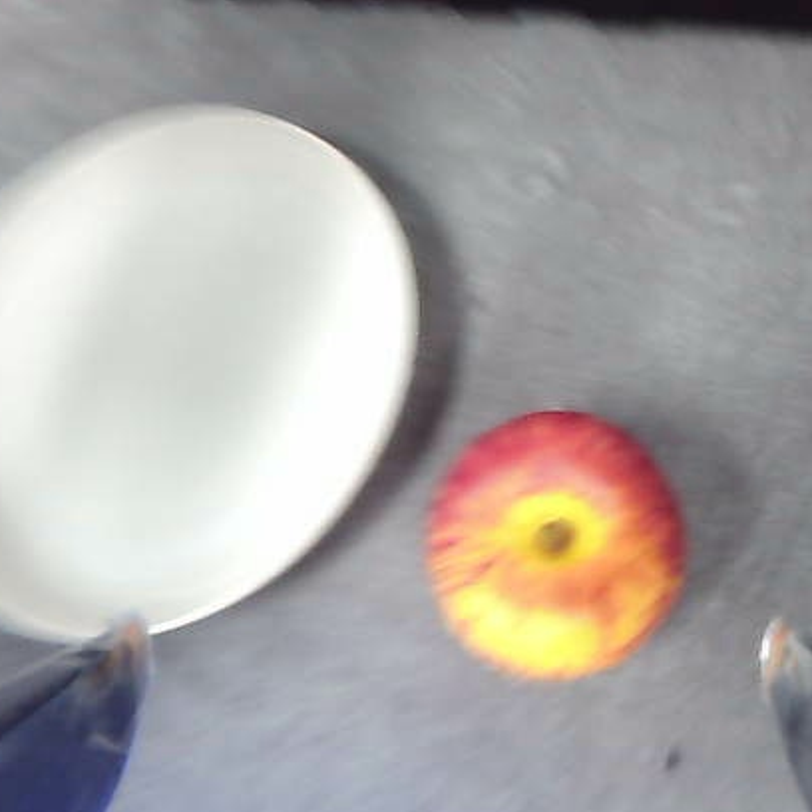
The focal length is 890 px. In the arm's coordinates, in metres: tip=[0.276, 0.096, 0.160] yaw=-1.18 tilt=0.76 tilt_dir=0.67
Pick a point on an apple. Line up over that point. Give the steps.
Apple: pixel (556, 540)
Where the gripper would land: (582, 724)
Gap right in the picture ≈ 0.002 m
Gap up in the picture ≈ 0.040 m
Picture right, in the arm's axes = (cos(yaw), sin(yaw)) = (cos(-1.18), sin(-1.18)) = (0.381, -0.925)
Picture up, in the arm's axes = (-sin(yaw), cos(yaw)) = (0.925, 0.381)
Move = gap right · picture right + gap up · picture up = 0.002 · (0.381, -0.925) + 0.040 · (0.925, 0.381) = (0.038, 0.013) m
Target = tip + move = (0.276, 0.096) + (0.038, 0.013) = (0.314, 0.109) m
Length of the move = √(0.038² + 0.013²) = 0.040 m
Lined up to begin with (within 0.02 m)? 0.040 ≥ 0.02, so no
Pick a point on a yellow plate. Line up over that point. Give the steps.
Yellow plate: pixel (148, 369)
Where the gripper would land: (582, 724)
Gap right in the picture ≈ -0.164 m
Gap up in the picture ≈ 0.135 m
Picture right, in the arm's axes = (cos(yaw), sin(yaw)) = (cos(-1.18), sin(-1.18)) = (0.381, -0.925)
Picture up, in the arm's axes = (-sin(yaw), cos(yaw)) = (0.925, 0.381)
Move = gap right · picture right + gap up · picture up = -0.164 · (0.381, -0.925) + 0.135 · (0.925, 0.381) = (0.062, 0.203) m
Target = tip + move = (0.276, 0.096) + (0.062, 0.203) = (0.338, 0.299) m
Length of the move = √(0.062² + 0.203²) = 0.212 m
Lined up to begin with (within 0.02 m)? 0.212 ≥ 0.02, so no
